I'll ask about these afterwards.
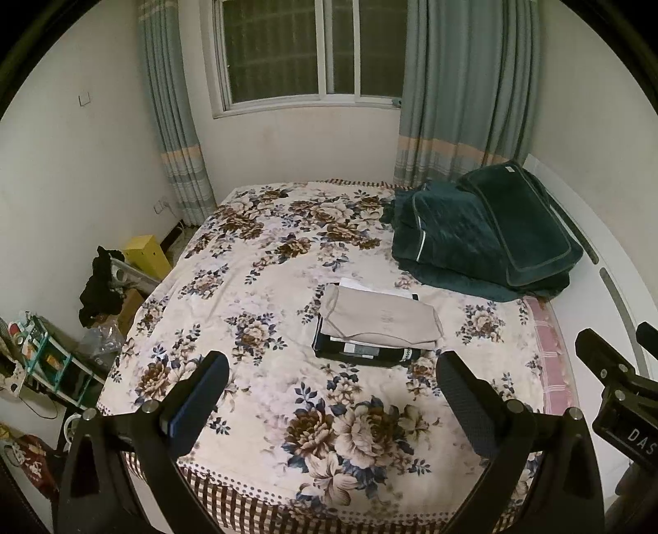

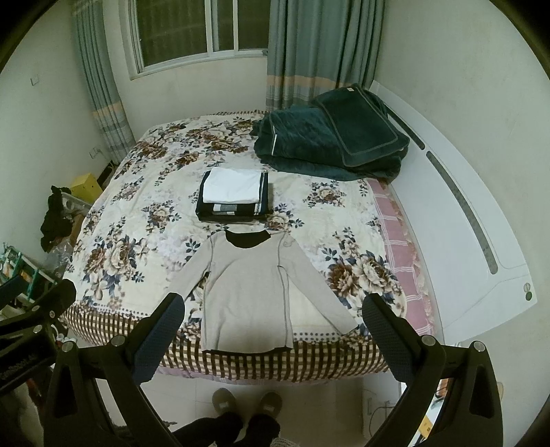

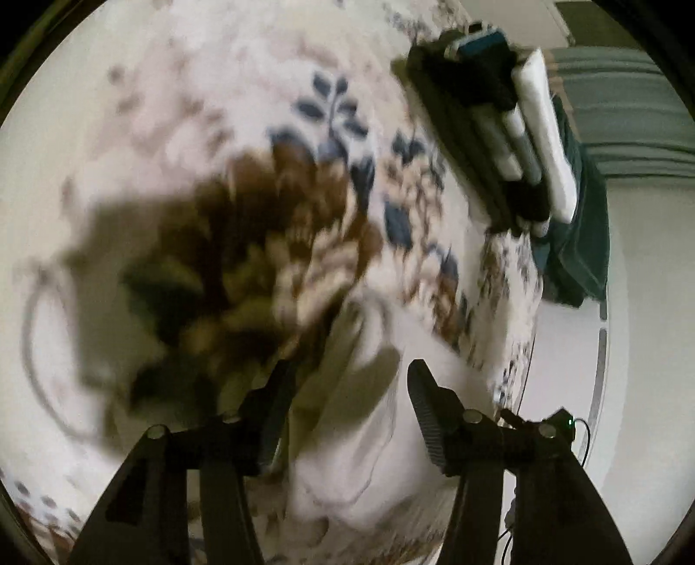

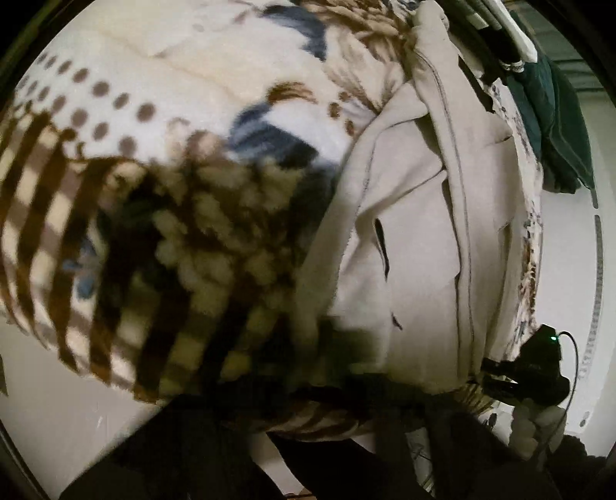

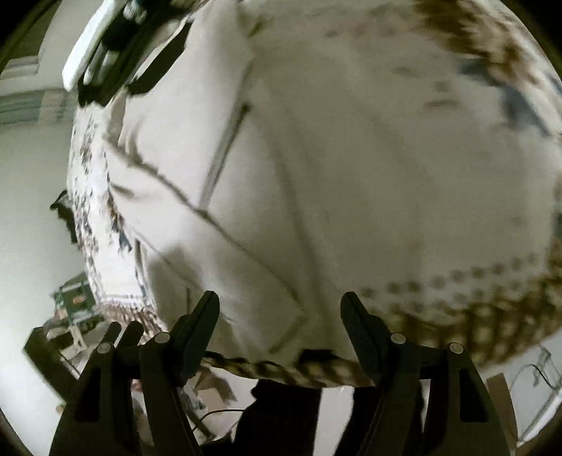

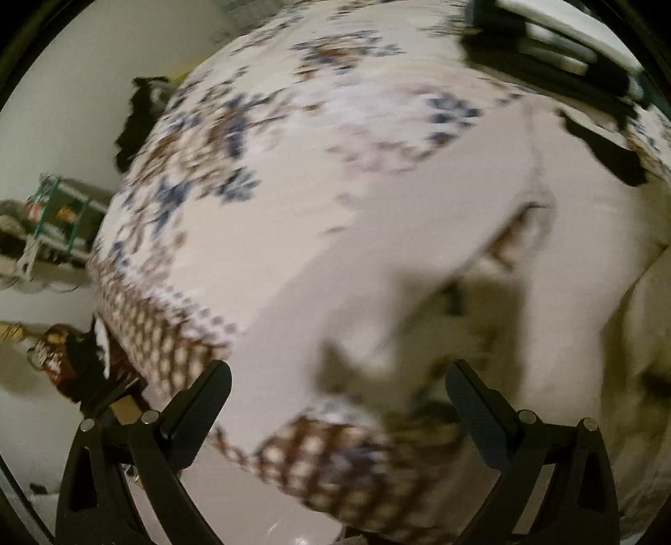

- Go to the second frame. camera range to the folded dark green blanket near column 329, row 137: 0.99m.
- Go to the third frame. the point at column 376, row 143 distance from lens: 0.19m.
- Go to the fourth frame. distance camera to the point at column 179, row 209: 0.09m.
